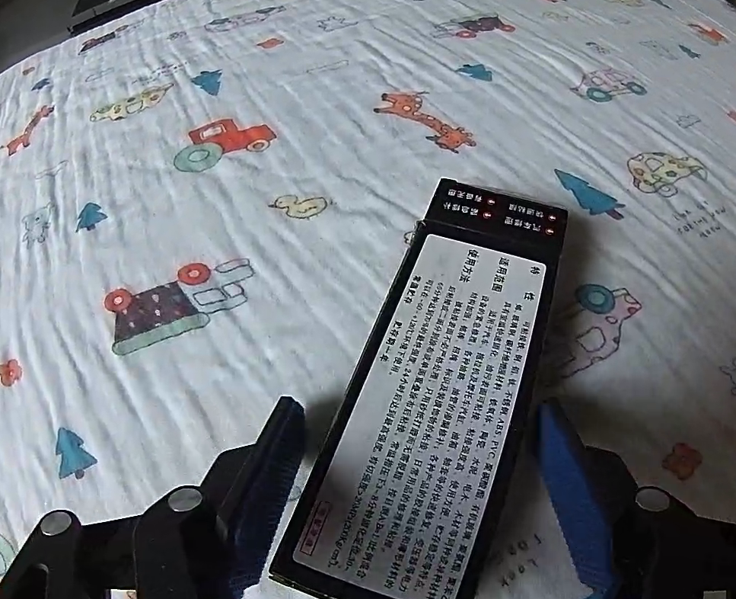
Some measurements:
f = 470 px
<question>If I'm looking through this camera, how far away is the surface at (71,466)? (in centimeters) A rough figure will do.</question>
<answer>12 cm</answer>
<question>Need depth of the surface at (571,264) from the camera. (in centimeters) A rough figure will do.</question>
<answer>15 cm</answer>
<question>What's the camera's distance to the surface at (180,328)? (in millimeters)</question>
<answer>147 mm</answer>
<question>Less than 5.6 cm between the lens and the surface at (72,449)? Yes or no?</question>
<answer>no</answer>
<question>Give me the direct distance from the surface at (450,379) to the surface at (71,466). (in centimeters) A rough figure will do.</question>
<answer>12 cm</answer>
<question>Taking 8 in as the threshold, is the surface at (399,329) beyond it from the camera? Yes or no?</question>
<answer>no</answer>
